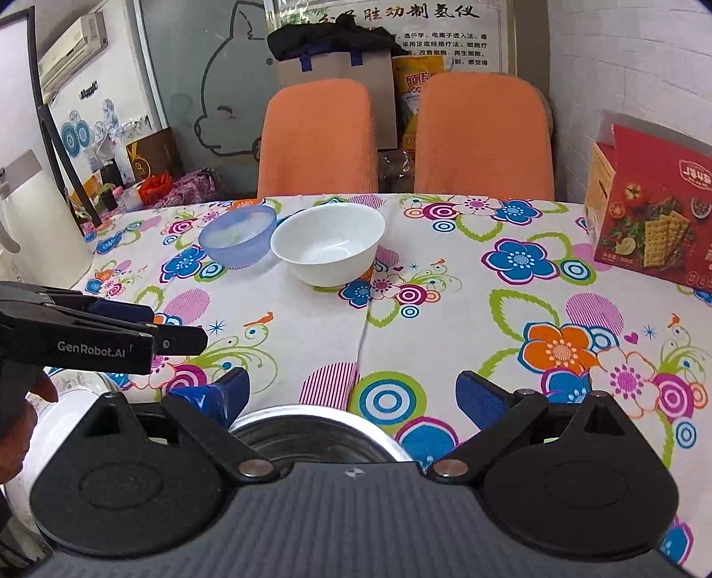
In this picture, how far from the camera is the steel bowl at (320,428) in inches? 6.9 in.
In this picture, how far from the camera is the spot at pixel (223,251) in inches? 13.4 in.
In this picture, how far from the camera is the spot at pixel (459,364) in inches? 9.6 in.
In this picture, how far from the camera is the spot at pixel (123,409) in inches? 2.6 in.
